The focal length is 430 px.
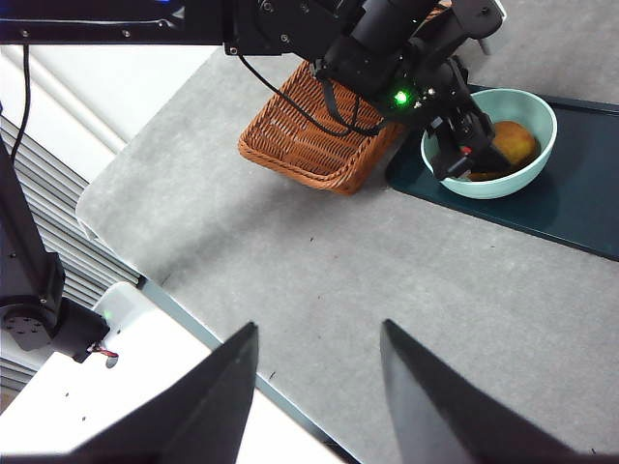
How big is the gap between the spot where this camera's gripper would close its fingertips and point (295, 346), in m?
0.332

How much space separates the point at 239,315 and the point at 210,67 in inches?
21.23

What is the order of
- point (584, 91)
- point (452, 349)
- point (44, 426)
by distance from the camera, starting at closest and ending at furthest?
1. point (452, 349)
2. point (584, 91)
3. point (44, 426)

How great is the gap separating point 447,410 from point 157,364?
0.489m

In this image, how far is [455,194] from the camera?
45.4cm

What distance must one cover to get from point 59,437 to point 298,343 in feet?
1.028

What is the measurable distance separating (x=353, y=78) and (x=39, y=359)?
0.523 metres

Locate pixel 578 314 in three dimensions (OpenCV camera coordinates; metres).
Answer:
(0.211, 0.068, 0.353)

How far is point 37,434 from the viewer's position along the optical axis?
0.523 m

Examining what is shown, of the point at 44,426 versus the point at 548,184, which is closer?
the point at 548,184

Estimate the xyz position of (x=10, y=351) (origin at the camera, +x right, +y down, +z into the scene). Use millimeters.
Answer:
(-366, 144, 521)

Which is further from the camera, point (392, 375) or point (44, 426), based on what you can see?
point (44, 426)

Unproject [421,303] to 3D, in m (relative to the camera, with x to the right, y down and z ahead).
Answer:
(0.098, 0.068, 0.411)

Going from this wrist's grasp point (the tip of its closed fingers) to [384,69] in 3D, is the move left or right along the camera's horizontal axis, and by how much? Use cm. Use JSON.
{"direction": "right", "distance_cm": 5.0}

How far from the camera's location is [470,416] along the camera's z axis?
0.246 feet

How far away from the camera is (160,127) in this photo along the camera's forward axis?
78.6 centimetres

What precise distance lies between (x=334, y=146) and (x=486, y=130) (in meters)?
0.228

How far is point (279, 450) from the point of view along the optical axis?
1.298 ft

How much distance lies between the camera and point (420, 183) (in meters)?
0.481

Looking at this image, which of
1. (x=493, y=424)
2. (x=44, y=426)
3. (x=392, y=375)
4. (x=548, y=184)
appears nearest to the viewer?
(x=493, y=424)

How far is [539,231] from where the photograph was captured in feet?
1.306

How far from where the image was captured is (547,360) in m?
0.345

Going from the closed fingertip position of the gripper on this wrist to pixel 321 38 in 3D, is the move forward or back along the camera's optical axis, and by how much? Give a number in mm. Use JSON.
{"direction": "forward", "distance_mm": 199}

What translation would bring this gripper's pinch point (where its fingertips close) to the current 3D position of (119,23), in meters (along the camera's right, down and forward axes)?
(-0.135, -0.170, 0.174)

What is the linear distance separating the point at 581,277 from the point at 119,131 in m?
1.329

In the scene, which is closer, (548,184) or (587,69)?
(548,184)

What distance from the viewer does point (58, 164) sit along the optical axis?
127.8cm
